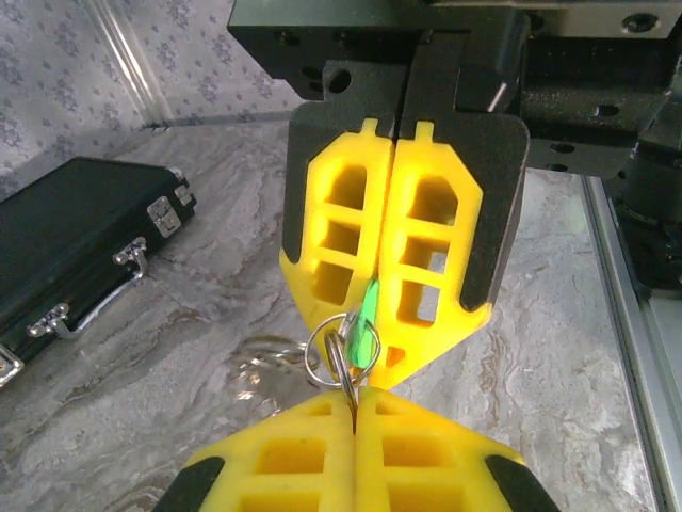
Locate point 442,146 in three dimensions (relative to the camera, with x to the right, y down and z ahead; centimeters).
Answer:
(1.9, -2.2, 8.4)

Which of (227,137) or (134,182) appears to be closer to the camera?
(134,182)

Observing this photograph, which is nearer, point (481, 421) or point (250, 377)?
point (481, 421)

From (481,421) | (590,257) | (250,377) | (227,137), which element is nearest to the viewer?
(481,421)

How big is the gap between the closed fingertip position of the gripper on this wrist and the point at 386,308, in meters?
0.025

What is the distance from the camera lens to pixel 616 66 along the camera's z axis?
0.300 feet

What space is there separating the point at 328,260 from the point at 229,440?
0.045 meters

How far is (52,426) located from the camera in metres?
0.322

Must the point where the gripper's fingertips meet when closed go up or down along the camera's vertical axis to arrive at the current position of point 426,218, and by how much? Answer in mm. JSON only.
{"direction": "up", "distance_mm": 44}

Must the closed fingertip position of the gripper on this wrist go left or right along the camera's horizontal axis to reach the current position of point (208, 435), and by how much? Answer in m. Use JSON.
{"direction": "left", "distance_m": 0.099}

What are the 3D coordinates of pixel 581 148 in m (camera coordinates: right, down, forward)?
(0.063, -0.029, 0.112)

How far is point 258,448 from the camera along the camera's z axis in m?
0.067

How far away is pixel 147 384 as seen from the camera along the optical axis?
337 millimetres

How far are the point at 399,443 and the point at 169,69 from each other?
858 millimetres

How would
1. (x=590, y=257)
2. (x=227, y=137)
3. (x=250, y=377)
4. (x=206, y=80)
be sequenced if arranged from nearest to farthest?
(x=250, y=377) → (x=590, y=257) → (x=227, y=137) → (x=206, y=80)

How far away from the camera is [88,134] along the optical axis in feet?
2.302

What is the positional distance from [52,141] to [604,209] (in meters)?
0.756

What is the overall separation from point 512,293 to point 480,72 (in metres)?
0.290

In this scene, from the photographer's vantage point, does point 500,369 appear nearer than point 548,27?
No

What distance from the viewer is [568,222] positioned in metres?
0.390

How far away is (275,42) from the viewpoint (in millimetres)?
103

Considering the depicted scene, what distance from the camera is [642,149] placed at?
1.107ft

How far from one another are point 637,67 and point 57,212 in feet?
1.658

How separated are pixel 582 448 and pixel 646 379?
0.229 ft

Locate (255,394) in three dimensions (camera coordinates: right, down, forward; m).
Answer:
(-0.068, 0.103, 0.313)

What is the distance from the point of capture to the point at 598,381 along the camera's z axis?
0.275 m

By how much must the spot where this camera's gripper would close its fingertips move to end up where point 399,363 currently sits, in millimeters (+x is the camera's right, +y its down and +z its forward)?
(11, -10, 6)
